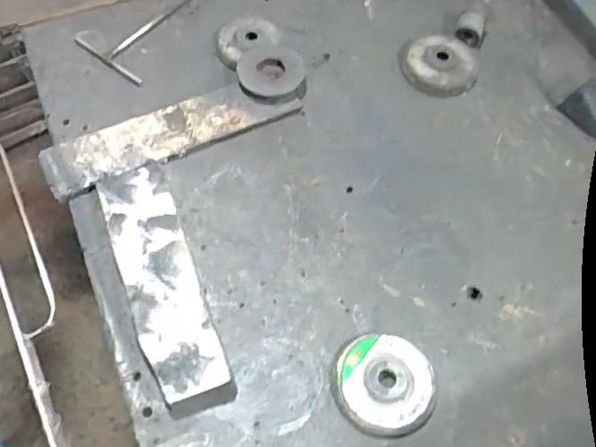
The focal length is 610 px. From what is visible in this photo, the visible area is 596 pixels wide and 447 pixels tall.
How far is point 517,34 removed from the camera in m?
0.71

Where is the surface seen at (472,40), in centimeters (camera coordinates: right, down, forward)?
(19.6, -20.6, 68.5)

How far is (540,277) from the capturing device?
22.35 inches

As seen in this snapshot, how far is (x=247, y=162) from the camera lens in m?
0.61

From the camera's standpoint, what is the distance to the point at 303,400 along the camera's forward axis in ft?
1.65

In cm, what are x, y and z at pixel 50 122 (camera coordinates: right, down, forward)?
(-25.9, -10.6, 63.8)

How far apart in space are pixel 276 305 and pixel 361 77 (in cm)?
27.6

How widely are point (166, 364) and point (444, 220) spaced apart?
290 millimetres

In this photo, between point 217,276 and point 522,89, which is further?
point 522,89

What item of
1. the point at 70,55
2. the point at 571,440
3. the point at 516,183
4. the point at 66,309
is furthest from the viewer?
the point at 66,309

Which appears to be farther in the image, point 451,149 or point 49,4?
point 49,4

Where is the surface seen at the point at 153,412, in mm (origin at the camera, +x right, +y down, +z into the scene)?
(-118, 154, 495)

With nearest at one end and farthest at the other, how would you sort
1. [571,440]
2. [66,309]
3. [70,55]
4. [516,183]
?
[571,440] < [516,183] < [70,55] < [66,309]

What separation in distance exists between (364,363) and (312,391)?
1.93 inches

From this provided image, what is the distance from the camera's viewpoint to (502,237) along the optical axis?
0.59 meters

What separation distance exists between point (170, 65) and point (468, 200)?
0.35 metres

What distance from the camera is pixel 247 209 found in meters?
0.59

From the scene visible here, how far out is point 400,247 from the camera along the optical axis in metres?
0.57

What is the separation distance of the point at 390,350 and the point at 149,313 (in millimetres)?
206

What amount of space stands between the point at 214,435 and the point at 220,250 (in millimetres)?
166

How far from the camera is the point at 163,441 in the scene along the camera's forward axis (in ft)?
1.59

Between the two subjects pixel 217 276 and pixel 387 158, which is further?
pixel 387 158

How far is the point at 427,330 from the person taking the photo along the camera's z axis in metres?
0.54
